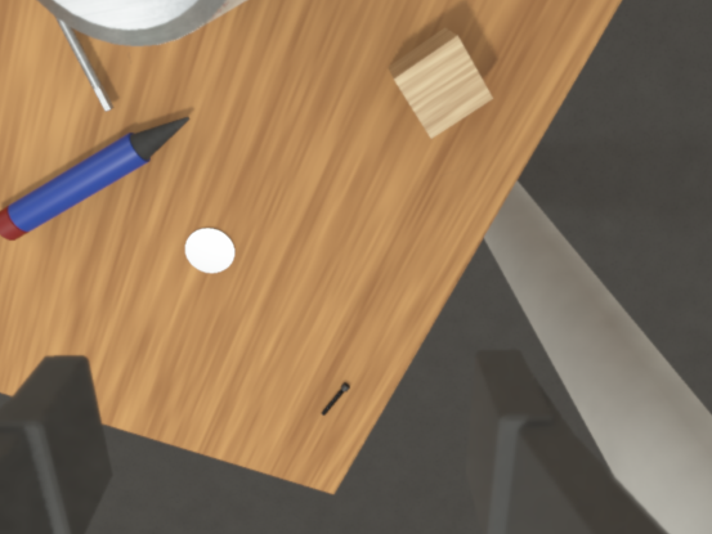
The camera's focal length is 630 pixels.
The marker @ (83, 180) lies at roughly 0.27m from the camera.
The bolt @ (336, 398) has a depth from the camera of 0.34m.
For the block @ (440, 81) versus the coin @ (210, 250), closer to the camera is the block.
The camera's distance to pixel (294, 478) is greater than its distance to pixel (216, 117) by 0.09m.
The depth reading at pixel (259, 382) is 0.34m.
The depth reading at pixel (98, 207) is 0.29m.
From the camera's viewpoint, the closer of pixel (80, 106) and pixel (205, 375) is pixel (80, 106).
